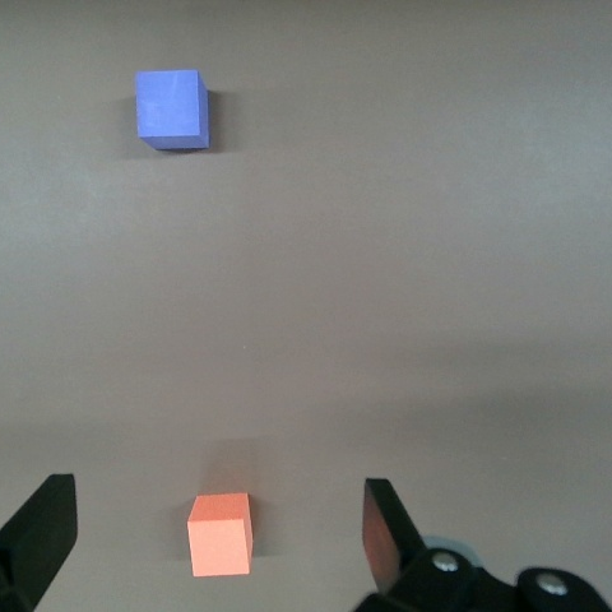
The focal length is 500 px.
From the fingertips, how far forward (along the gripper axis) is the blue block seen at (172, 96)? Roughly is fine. 33 cm
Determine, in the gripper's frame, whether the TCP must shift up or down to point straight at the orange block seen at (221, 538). down
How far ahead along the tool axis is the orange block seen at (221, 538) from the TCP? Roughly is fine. 33 cm
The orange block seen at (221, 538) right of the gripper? no
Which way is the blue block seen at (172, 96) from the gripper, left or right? left
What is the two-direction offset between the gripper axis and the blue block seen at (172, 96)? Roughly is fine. 7 cm left, then 22 cm up
